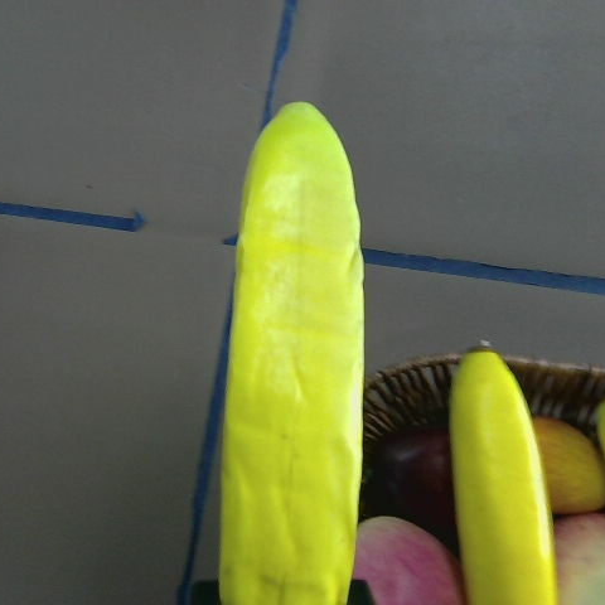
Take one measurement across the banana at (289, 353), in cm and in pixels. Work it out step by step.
Actual span ≈ 2.9 cm
Opposite edges: (229, 352), (361, 356)
Span in the image = √((361 − 229)² + (356 − 352)²) = 132 px
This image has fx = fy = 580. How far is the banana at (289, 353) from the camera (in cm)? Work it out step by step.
Depth = focal length × actual span / span in the image = 580 × 2.9 / 132 = 12.7 cm
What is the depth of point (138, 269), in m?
0.474
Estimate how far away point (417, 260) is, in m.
0.400
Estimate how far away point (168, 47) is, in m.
0.487
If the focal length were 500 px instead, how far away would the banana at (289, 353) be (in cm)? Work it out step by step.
Depth = focal length × actual span / span in the image = 500 × 2.9 / 132 = 11.0 cm
